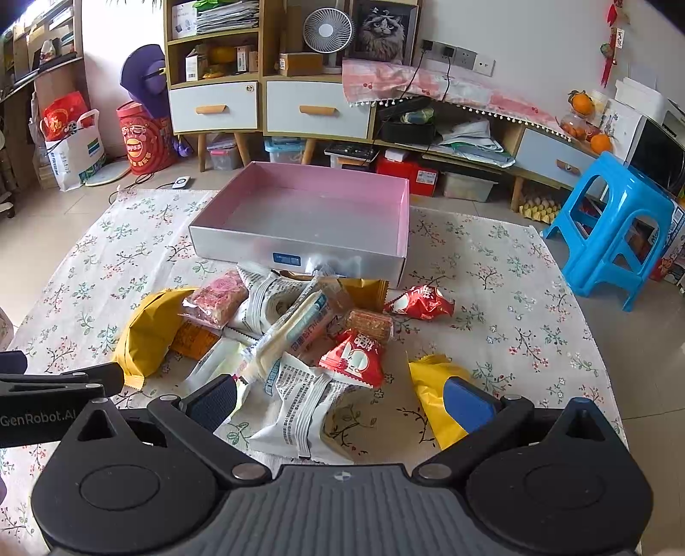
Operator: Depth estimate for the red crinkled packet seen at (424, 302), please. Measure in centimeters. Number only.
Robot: 30.3
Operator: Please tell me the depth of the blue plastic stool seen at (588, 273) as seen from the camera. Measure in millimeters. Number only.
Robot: 826
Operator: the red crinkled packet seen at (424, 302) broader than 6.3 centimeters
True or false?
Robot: false
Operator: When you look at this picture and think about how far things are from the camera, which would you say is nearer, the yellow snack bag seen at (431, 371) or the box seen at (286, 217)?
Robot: yellow snack bag
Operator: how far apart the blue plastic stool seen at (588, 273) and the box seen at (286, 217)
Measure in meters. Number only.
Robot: 0.980
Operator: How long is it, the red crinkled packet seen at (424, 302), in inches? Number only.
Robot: 2.2
